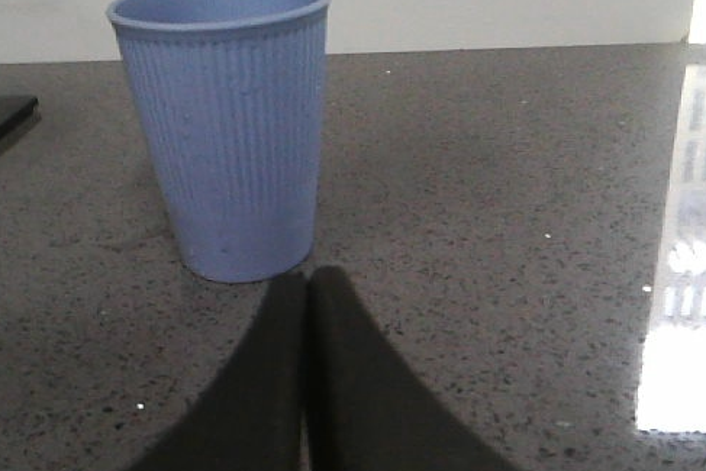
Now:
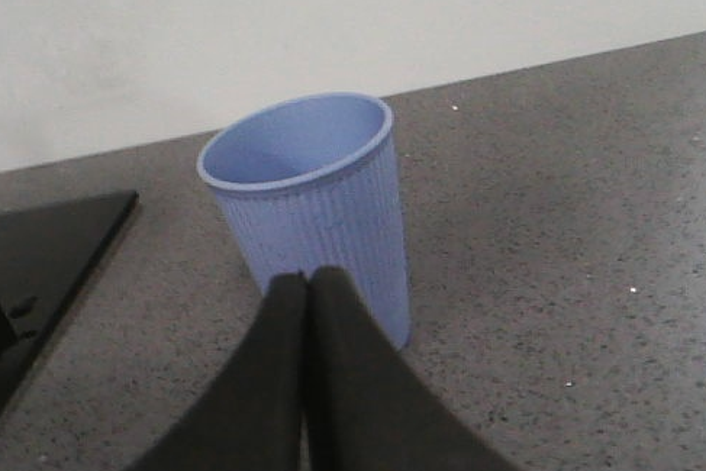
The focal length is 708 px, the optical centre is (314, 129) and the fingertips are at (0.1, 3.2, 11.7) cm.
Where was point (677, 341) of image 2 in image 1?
[589, 282]
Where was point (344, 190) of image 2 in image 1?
[267, 52]
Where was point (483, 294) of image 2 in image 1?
[393, 225]
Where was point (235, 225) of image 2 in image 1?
[138, 78]
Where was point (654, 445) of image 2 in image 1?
[557, 369]
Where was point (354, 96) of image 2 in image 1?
out of view
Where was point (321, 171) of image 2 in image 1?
[245, 22]
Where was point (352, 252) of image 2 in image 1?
[264, 132]
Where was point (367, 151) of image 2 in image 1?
[296, 11]
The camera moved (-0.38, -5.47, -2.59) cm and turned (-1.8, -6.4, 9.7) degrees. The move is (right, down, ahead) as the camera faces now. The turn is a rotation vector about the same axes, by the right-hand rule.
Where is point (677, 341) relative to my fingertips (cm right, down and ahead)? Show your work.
Match in image 1: (589, 282)
Lens distortion: small
Corrected for the turn = (589, 282) rotated by (1.8, 6.4, -9.7) degrees = (704, 209)
Shift in y = 209 - 341 = -132 px
Pixels from centre = 209 - 129 = 80 px
Depth = (focal length · move down - pixels from centre · move ahead) / shift = (708 · (-5.47) - 80 · (-2.59)) / (-132) = (-3872.76 - (-207.2)) / (-132) = -3665.56 / (-132) = 27.8 cm
Right of the camera ≈ 14.1 cm
Down from the camera ≈ 8.2 cm
From the fingertips = (right, down, depth) - fingertips = (14.1, 8.2, 27.8) - (0.1, 3.2, 11.7) = (14.0, 5.0, 16.1) cm
Between the fingers? no
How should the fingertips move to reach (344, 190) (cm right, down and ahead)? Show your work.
Match in image 1: (267, 52)
Lens distortion: small
Corrected for the turn = (267, 52) rotated by (1.8, 6.4, -9.7) degrees = (332, 32)
Shift in y = 32 - 190 = -158 px
Pixels from centre = 32 - 129 = -97 px
Depth = (focal length · move down - pixels from centre · move ahead) / shift = (708 · (-5.47) - (-97) · (-2.59)) / (-158) = (-3872.76 - 251.23) / (-158) = -4123.99 / (-158) = 26.1 cm
Right of the camera = (x - centre x) · depth / focal length = (344 - 314) · 26.1 / 708 = 1.1 cm
Down from the camera = (y - centre y) · depth / focal length = (190 - 129) · 26.1 / 708 = 2.2 cm
From the fingertips = (right, down, depth) - fingertips = (1.1, 2.2, 26.1) - (0.1, 3.2, 11.7) = (1.0, -1.0, 14.4) cm
Between the fingers? no
